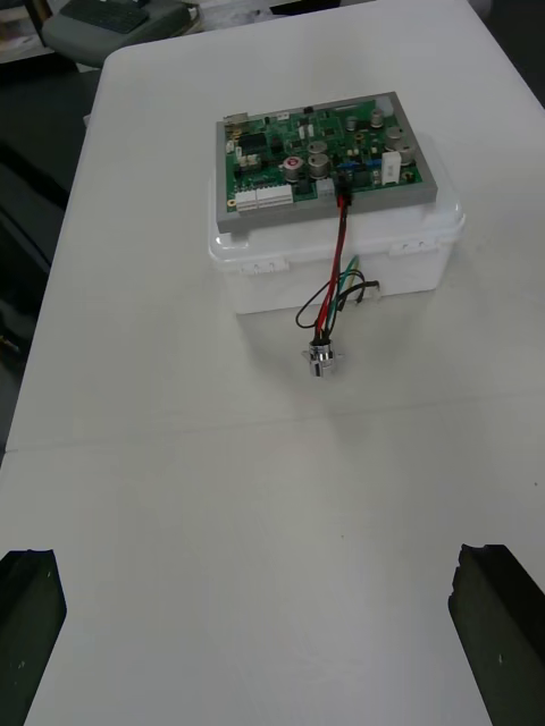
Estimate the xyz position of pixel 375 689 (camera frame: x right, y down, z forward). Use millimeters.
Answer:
(78, 242, 324)

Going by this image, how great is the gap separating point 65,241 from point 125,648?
51.7cm

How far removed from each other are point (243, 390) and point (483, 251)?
32.8cm

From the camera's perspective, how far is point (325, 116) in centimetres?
44.9

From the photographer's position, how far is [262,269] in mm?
430

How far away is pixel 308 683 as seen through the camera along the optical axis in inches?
13.04

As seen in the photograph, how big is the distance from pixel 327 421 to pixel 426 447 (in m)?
0.094

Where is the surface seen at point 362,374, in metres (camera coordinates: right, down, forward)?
(0.096, 0.014, 0.456)

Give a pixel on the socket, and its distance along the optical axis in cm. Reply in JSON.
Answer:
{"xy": [324, 359], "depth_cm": 41.0}

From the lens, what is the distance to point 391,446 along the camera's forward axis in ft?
1.360

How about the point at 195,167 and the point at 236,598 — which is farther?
the point at 195,167

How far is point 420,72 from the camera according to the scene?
74.4cm

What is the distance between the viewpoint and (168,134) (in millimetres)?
736

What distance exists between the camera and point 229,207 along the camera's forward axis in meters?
0.396

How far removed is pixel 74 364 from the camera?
51.1 centimetres

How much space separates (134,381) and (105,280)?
0.167m

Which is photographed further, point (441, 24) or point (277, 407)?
point (441, 24)

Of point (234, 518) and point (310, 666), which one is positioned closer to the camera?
point (310, 666)
